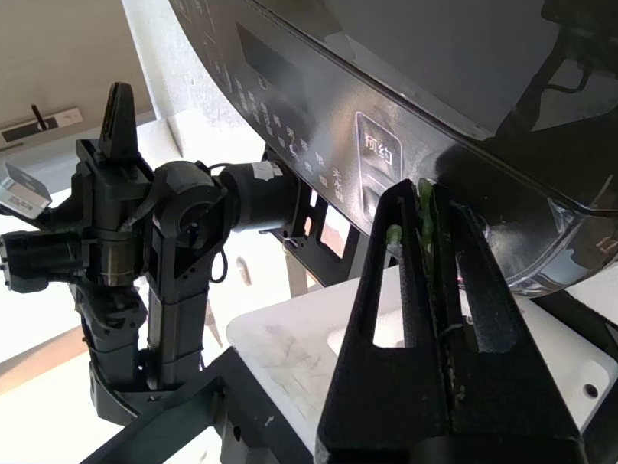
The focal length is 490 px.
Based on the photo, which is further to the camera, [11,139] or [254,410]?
[11,139]

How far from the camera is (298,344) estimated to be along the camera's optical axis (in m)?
0.299

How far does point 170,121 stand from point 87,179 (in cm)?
67.6

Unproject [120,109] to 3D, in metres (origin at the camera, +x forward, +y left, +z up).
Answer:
(0.483, 0.172, 0.114)

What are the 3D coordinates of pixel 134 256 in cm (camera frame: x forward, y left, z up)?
(54.3, 17.8, -2.5)

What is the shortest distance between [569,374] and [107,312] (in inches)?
17.87

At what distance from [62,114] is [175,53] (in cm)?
186.1

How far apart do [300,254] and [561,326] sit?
1.125ft

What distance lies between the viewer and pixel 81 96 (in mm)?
2523

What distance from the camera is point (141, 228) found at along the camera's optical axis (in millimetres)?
532

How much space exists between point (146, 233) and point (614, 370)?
1.463ft

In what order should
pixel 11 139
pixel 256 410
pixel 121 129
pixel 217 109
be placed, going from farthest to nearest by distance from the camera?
pixel 11 139 > pixel 217 109 > pixel 121 129 > pixel 256 410

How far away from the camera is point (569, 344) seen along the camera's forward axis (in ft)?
1.127

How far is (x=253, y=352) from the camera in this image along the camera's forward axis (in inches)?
11.37

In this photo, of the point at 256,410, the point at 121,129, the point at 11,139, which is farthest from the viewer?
the point at 11,139

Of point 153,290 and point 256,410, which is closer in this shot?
point 256,410

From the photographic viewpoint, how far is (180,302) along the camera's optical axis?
59.2 cm

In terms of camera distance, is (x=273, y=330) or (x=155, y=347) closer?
(x=273, y=330)

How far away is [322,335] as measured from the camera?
30.9 cm

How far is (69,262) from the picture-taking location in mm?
512

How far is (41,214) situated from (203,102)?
476 mm

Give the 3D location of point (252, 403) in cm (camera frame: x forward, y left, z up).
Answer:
(26.6, 2.8, -8.9)

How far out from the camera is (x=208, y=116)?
911 millimetres
